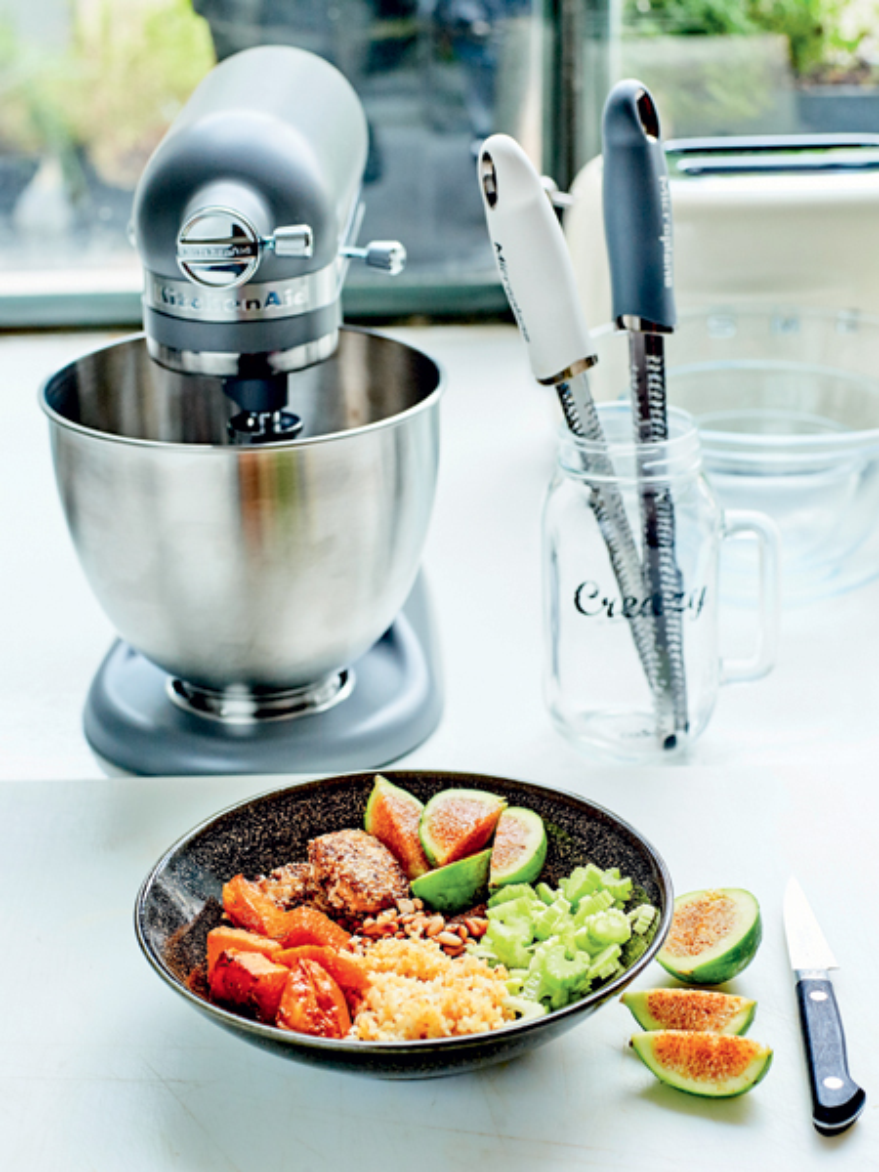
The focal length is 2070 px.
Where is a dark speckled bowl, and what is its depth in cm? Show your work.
Location: (338, 809)
Endpoints: (135, 911), (670, 899)
Span in the image = sqrt((670 - 135)^2 + (911 - 899)^2) = 535 px
Real span: about 21.6 cm
Distance from the camera = focal length * real span / span in the image = 2070 * 21.6 / 535 = 83.6 cm
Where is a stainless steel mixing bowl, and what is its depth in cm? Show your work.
Location: (249, 508)
Endpoints: (65, 504), (428, 516)
Span in the image = sqrt((428 - 65)^2 + (516 - 504)^2) = 363 px
Real span: about 16.3 cm
Distance from the camera = focal length * real span / span in the image = 2070 * 16.3 / 363 = 93.0 cm
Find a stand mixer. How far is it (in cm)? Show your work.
Location: (254, 452)
Endpoints: (254, 53), (254, 768)
Span in the image = 768 - 53 = 715 px
Real span: about 32.0 cm
Distance from the camera = focal length * real span / span in the image = 2070 * 32.0 / 715 = 92.6 cm
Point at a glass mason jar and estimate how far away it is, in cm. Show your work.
Location: (641, 590)
Endpoints: (626, 403), (645, 758)
Span in the image = sqrt((645 - 626)^2 + (758 - 403)^2) = 356 px
Real span: about 16.8 cm
Distance from the camera = focal length * real span / span in the image = 2070 * 16.8 / 356 = 97.7 cm
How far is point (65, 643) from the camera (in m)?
1.123
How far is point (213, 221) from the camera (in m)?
0.852
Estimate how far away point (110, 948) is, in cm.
84.9
